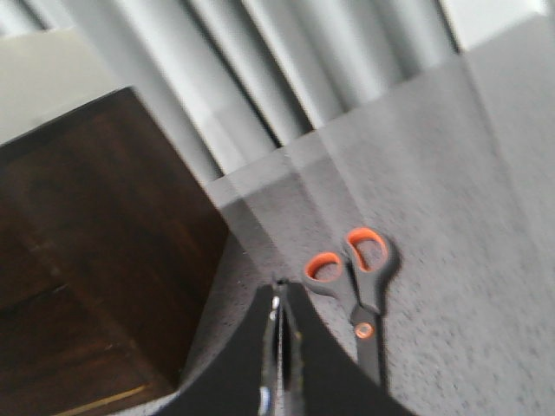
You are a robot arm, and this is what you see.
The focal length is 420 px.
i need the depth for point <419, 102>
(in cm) approximately 58.1 centimeters
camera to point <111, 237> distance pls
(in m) approximately 0.321 meters
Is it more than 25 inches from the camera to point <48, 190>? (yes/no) no
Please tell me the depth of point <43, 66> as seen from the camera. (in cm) approximately 34.7 centimeters
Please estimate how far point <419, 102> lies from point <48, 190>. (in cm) approximately 47.0 centimeters
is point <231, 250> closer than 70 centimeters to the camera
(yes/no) yes
